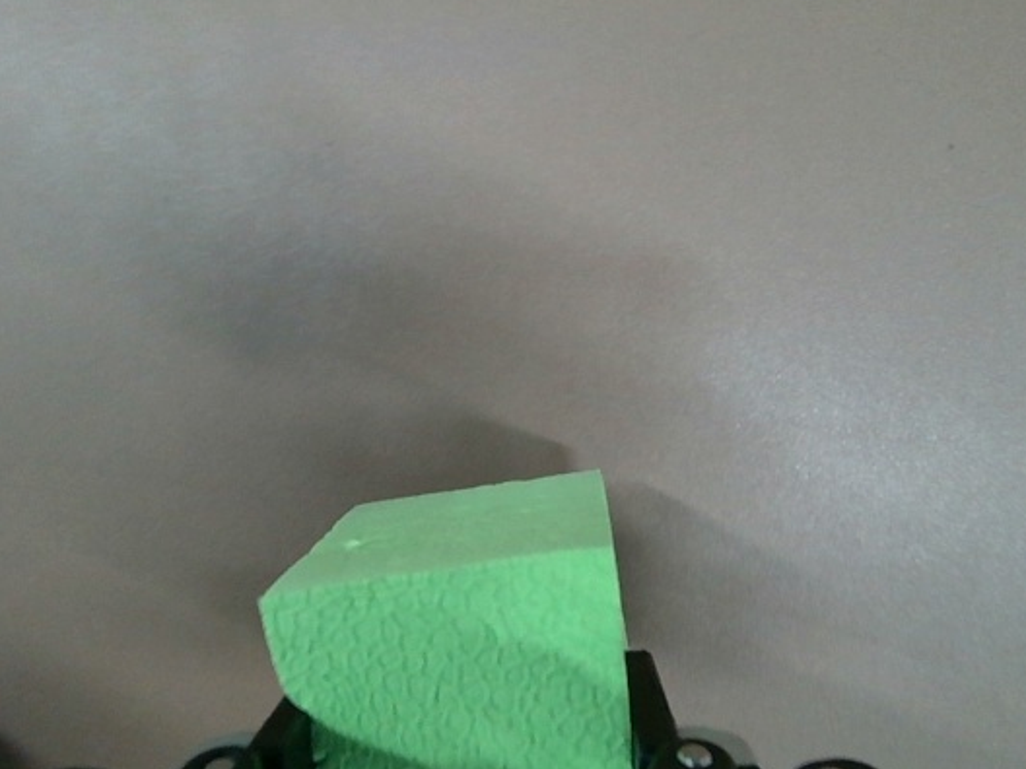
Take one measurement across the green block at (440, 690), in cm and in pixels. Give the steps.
Real span ~ 5.6 cm
Edges: (306, 710), (622, 665)
Apparent span = sqrt((622 - 306)**2 + (710 - 665)**2) = 319 px
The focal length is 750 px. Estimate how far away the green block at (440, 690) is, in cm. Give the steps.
Depth = focal length * real span / apparent span = 750 * 5.6 / 319 = 13.2 cm
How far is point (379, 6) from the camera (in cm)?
19.5
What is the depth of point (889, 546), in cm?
19.2
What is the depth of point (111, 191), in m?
0.205
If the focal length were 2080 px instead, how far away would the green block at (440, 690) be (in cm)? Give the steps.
Depth = focal length * real span / apparent span = 2080 * 5.6 / 319 = 36.5 cm
